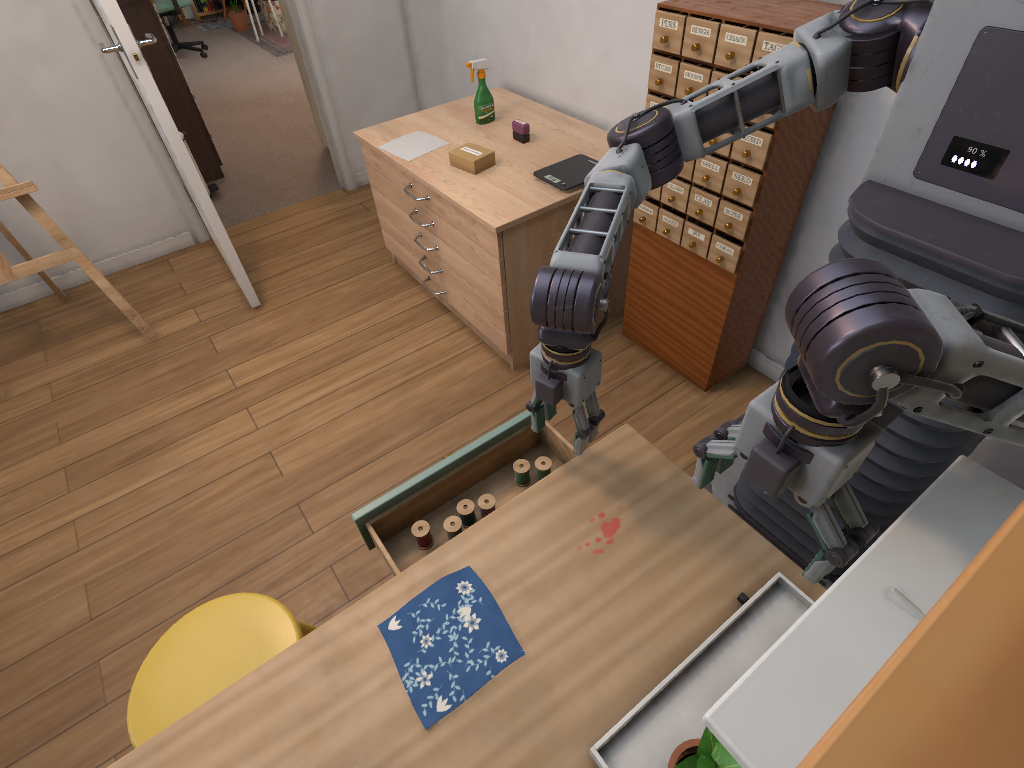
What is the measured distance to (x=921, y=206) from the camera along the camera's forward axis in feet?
2.58

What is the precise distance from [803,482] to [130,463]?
2116 mm

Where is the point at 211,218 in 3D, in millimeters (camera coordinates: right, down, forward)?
(-1169, -644, 2151)

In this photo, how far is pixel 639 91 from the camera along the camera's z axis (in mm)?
1888

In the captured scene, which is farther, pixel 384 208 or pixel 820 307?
pixel 384 208

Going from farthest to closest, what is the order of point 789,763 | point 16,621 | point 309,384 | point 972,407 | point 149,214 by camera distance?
point 149,214, point 309,384, point 16,621, point 972,407, point 789,763

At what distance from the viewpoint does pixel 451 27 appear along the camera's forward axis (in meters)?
2.60

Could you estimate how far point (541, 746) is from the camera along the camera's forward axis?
1.975 feet

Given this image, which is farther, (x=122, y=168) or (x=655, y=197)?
(x=122, y=168)

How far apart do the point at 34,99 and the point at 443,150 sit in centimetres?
171.6

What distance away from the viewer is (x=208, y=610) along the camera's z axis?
1042 millimetres

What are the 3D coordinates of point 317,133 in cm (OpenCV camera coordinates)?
(-136.2, -175.5, 387.4)

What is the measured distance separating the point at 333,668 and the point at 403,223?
1893 millimetres

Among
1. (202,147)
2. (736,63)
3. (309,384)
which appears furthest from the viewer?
(202,147)

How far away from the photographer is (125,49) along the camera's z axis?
5.681 ft

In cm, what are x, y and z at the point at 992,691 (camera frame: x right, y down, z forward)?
(15.6, 10.0, 17.9)

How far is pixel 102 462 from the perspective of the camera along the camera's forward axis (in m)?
1.89

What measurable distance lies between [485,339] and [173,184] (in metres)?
1.79

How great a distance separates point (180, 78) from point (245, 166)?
59.0cm

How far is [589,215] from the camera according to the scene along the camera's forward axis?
0.75 meters

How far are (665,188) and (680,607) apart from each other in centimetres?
131.9

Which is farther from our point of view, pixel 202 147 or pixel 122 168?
pixel 202 147

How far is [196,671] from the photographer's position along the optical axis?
0.97 metres
